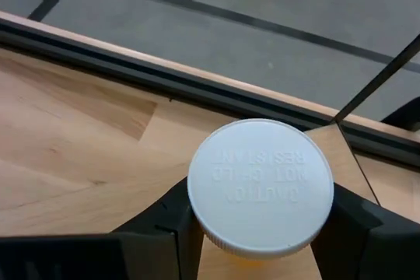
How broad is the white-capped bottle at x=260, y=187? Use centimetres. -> 4.1
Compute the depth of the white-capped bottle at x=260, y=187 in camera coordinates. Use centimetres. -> 7.2
